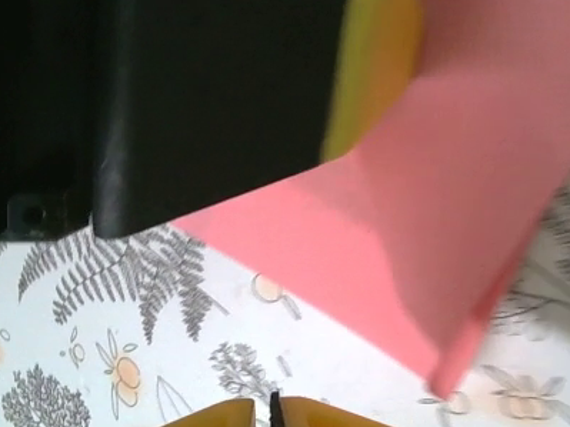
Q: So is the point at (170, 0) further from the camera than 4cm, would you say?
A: Yes
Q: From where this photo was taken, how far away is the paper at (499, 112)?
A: 11cm
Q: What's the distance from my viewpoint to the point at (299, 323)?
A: 14cm
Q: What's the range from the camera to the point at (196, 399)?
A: 17cm
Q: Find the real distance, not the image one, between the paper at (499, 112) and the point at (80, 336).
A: 15cm
